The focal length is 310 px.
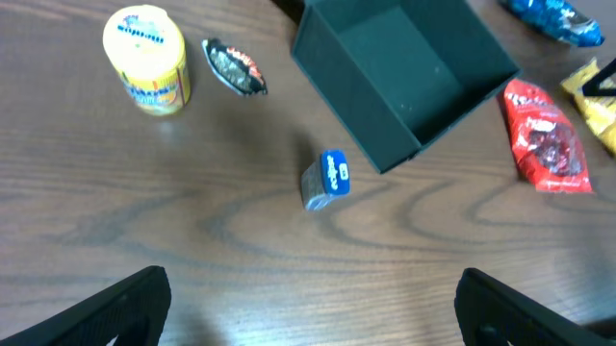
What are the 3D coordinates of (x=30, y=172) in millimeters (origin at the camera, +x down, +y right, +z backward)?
(-1, -241, -266)

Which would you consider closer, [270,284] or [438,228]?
[270,284]

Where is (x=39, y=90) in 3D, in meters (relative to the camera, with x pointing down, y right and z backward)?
(-0.076, -0.249, -0.285)

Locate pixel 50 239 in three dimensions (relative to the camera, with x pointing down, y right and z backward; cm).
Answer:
(5.5, -21.6, -25.7)

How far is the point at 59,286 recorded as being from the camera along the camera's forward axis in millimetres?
251

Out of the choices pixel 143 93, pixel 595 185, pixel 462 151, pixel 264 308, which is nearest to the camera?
pixel 143 93

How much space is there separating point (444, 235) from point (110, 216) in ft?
1.14

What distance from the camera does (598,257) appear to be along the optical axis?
1.392 ft

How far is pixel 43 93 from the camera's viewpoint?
0.28m

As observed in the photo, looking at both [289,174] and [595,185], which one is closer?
[289,174]

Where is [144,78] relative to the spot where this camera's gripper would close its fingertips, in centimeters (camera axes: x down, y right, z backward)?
(-10.8, -12.7, -14.6)

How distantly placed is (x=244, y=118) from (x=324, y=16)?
0.471 ft

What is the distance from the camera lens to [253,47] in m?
0.36

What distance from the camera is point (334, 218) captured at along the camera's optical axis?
33.2 centimetres

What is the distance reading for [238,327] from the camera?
0.28 meters

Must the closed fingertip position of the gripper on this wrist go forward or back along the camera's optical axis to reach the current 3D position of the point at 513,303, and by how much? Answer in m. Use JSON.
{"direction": "back", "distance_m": 0.026}

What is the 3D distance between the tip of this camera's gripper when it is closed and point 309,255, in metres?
0.23

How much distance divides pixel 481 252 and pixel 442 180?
97 mm

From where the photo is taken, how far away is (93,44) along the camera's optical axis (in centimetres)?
31.0

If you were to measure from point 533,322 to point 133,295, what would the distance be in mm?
91

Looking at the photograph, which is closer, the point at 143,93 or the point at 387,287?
the point at 143,93

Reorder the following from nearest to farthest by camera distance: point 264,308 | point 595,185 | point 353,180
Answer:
1. point 264,308
2. point 353,180
3. point 595,185

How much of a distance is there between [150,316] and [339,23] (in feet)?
1.23

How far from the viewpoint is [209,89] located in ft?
1.09

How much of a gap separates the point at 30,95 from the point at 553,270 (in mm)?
611

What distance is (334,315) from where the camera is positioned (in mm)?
305

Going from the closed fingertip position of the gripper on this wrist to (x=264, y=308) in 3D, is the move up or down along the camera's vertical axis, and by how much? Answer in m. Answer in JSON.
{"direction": "down", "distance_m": 0.092}
